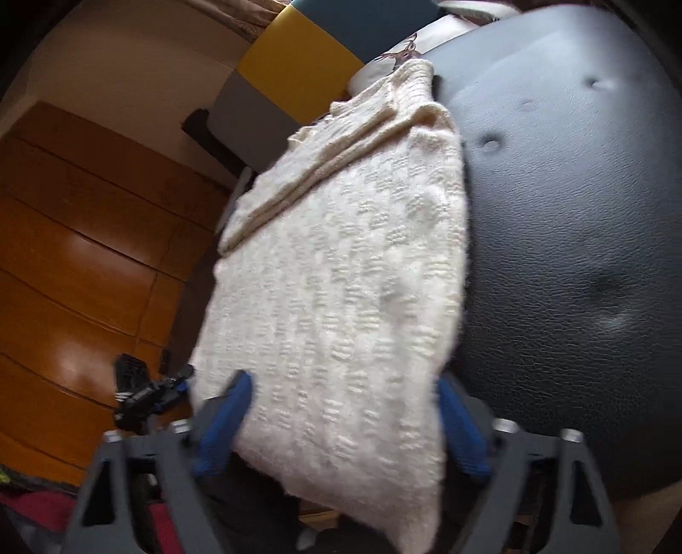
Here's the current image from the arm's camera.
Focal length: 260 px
Tell me the distance from the viewpoint to the surface at (427,158). Use meters.

about 0.168 m

Measure how much further back the sweater at pixel (341,256) is relative to the surface at (459,358). Use meters.

about 0.087 m

What depth would a depth sensor at the camera report for the surface at (420,230), in meters?

about 0.152 m

does the surface at (471,316) sit further than 0.067 m away from the lens
Reply YES or NO.

YES

Of the surface at (466,229) and the surface at (165,142), which sits deeper in the scene?

the surface at (165,142)

How far off is the sweater at pixel (341,256) from the surface at (420,230), in meters?

about 0.069 m

At what distance from the camera does the surface at (377,477) appear, in meters?

about 0.108 m

Tell me how far it is between the surface at (471,316) and the surface at (466,229). Use meters.

about 0.050 m

